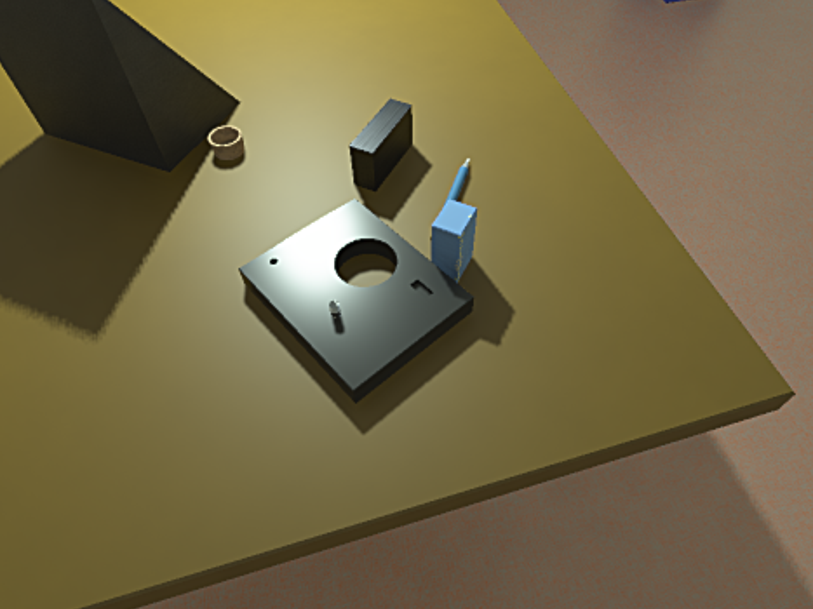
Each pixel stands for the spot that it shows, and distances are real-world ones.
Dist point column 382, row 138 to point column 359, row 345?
7.9 in
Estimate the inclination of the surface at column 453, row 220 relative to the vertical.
90°
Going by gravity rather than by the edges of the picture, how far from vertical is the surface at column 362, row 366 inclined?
90°
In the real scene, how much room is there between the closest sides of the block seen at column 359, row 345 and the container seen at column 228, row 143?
5.4 in
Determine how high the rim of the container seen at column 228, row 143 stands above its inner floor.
0.6 in
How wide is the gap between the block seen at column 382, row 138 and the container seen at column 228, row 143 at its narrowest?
4.7 in
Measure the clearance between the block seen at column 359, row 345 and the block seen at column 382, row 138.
1.3 in
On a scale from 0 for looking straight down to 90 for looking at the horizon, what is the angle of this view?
36°
